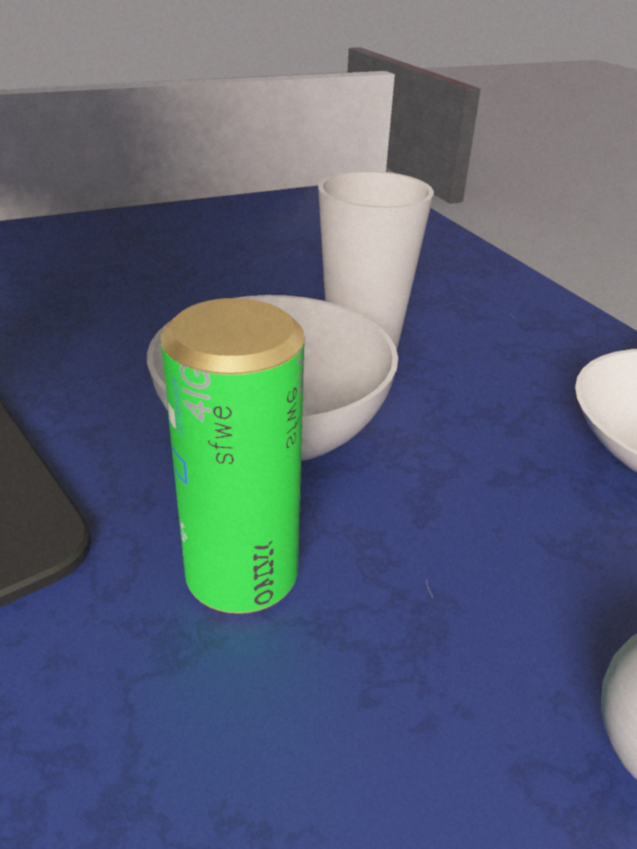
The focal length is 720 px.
The camera sees the cup near (x=372, y=242) at a depth of 45.1 cm.
Of the surface at (x=274, y=399) and the surface at (x=426, y=103), the one farther from the camera is the surface at (x=426, y=103).
The camera is separated from the surface at (x=612, y=370) by 46.0 cm.
